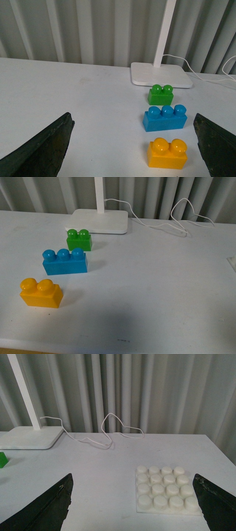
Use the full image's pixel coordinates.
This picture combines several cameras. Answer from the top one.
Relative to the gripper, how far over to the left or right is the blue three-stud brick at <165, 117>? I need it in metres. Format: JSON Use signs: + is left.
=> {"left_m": -0.096}
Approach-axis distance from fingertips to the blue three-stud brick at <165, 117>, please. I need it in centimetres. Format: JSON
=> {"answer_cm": 17.6}
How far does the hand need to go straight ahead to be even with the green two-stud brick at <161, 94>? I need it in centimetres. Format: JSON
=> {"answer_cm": 26.6}
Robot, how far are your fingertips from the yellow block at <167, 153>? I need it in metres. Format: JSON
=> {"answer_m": 0.193}
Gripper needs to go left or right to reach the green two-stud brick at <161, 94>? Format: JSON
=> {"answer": "right"}
